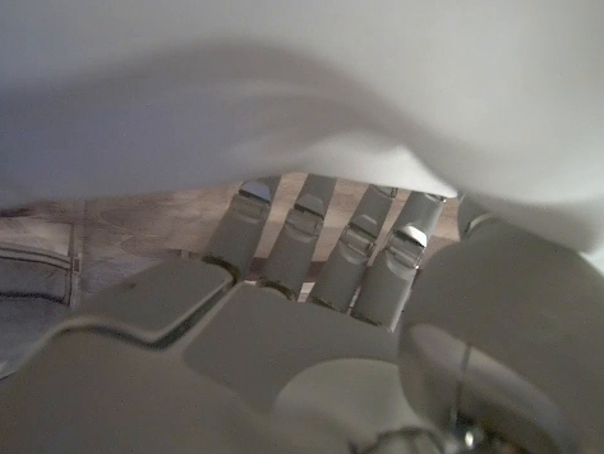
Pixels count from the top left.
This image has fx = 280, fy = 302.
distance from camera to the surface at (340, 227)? 0.48 meters
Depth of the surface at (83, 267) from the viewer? 0.52 meters
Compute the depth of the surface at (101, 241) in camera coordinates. 0.51 meters
